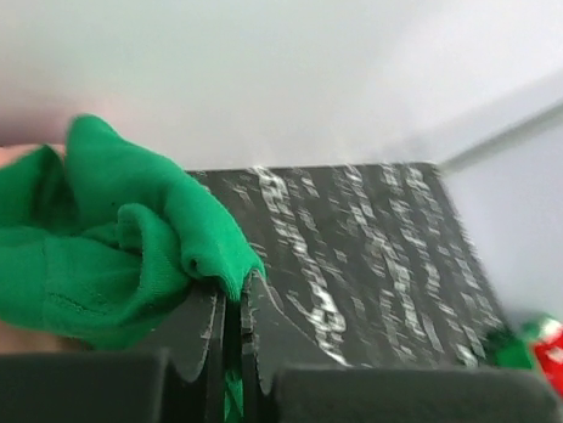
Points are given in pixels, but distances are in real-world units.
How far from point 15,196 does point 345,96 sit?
12.92 inches

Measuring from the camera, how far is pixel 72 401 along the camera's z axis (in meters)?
0.033

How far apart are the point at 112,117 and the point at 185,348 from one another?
0.272 metres

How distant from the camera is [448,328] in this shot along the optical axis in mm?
789

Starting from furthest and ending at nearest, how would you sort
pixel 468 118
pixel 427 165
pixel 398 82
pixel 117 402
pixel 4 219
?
1. pixel 427 165
2. pixel 468 118
3. pixel 398 82
4. pixel 4 219
5. pixel 117 402

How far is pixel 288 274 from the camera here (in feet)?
1.776

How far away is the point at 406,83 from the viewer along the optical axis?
488 millimetres

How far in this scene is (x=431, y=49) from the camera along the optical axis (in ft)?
1.400

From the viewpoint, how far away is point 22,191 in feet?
0.679

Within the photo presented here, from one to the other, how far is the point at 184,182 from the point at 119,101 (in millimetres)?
188

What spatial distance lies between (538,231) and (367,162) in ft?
1.462

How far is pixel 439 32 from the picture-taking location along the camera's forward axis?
39.5cm

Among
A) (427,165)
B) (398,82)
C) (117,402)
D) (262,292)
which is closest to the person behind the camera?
(117,402)

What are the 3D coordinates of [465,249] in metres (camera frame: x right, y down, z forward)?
(0.371, 0.078, 0.993)

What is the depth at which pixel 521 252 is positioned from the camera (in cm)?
103.1

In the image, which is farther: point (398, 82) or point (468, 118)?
point (468, 118)

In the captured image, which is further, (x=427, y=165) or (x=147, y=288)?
(x=427, y=165)

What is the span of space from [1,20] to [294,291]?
0.407 m

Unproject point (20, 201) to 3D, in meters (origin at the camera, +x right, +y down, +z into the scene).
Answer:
(-0.119, -0.005, 0.205)

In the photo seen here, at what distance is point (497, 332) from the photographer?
94.5 cm

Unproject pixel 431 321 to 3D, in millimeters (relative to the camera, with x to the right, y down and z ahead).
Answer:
(231, 172, 755)

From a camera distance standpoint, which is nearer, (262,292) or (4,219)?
(262,292)

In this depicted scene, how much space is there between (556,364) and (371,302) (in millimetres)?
443
